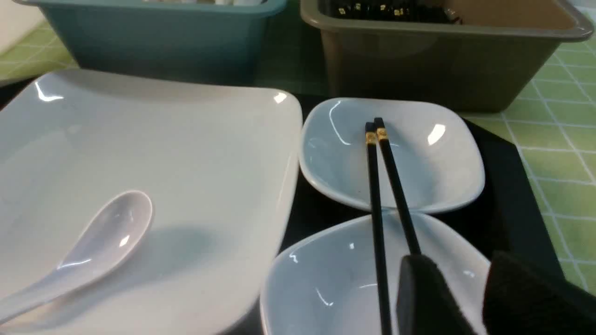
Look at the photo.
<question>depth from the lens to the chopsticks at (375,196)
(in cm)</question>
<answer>26.4</answer>
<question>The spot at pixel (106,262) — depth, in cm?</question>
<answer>23.7</answer>
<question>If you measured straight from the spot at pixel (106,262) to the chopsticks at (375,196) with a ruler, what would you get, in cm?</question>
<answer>16.1</answer>
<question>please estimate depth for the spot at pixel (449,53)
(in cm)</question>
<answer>34.2</answer>
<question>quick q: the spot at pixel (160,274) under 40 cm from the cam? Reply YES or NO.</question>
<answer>YES</answer>
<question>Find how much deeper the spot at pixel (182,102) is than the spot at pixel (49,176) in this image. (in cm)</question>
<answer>6.6</answer>
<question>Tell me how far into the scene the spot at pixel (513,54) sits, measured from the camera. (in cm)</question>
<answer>34.3</answer>
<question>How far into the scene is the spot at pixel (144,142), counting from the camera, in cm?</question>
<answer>33.6</answer>
